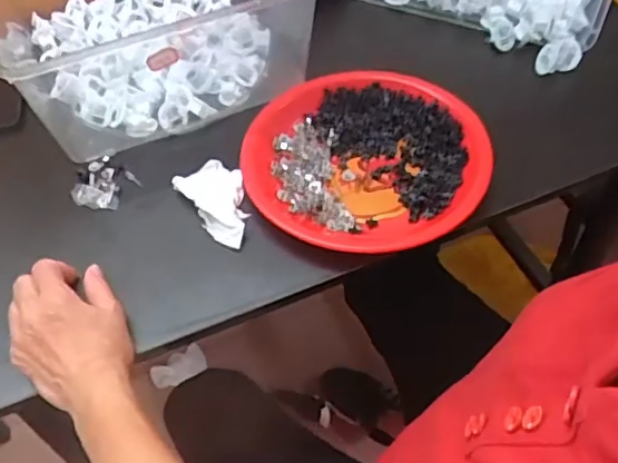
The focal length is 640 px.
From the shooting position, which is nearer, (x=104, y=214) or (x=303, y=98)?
(x=104, y=214)

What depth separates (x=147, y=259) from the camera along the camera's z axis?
0.573m

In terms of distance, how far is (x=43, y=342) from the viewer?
49.0cm

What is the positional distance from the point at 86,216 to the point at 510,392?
43.6cm

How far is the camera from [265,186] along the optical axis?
0.615 meters

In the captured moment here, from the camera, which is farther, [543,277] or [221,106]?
[543,277]

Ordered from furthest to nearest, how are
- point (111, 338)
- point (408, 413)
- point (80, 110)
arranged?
point (408, 413) > point (80, 110) > point (111, 338)

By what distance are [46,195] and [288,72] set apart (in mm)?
293

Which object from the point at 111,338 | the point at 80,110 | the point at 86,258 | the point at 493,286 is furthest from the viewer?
the point at 493,286

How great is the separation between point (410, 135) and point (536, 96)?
15.1cm

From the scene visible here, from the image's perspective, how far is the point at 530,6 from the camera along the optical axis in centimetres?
72.5

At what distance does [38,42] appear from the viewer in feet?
2.480

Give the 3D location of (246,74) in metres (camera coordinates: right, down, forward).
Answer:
(-0.069, -0.175, 0.715)

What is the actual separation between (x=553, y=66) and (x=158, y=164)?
0.430 metres

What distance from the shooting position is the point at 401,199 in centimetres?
59.7

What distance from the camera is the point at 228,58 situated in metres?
0.728

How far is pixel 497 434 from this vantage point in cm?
32.1

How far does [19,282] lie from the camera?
525mm

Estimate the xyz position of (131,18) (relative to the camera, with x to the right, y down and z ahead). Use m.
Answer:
(-0.207, -0.249, 0.751)

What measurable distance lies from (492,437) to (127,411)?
0.803 ft

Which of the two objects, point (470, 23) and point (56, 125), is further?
point (470, 23)

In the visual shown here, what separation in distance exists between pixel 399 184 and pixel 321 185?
0.241 feet

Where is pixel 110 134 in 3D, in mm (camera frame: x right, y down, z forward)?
(-207, -102, 673)
